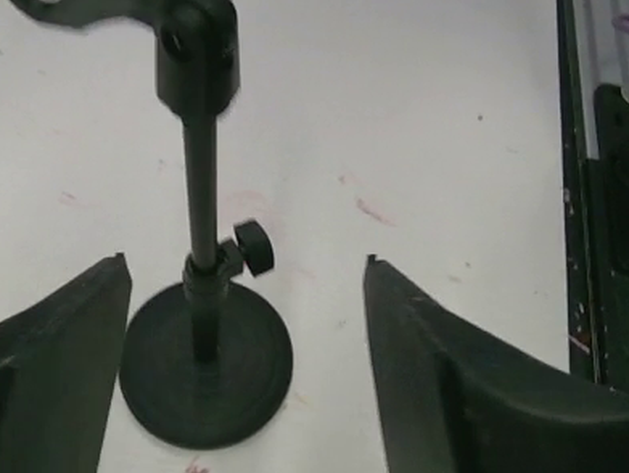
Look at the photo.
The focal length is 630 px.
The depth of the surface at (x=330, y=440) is four hundred eleven millimetres.
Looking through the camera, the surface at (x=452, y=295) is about four hundred seventy-four millimetres away.
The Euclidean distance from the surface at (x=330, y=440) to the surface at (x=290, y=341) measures sixty-eight millimetres.
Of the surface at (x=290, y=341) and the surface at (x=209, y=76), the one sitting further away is the surface at (x=290, y=341).
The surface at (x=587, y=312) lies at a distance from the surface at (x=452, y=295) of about one hundred four millimetres.
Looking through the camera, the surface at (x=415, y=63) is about five hundred ninety-three millimetres away.
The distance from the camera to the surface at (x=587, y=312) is four hundred eighty-six millimetres.
